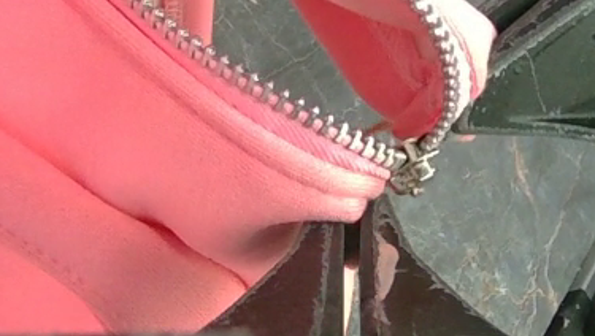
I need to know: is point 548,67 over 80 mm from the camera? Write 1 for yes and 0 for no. 1
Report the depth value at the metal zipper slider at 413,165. roughly 129 mm
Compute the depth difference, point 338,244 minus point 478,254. roughly -233 mm
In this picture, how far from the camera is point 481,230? roughly 357 mm
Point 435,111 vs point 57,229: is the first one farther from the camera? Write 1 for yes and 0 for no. 0
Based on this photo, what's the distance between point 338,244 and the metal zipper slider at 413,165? roughly 24 mm
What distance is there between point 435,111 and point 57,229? roughly 84 mm
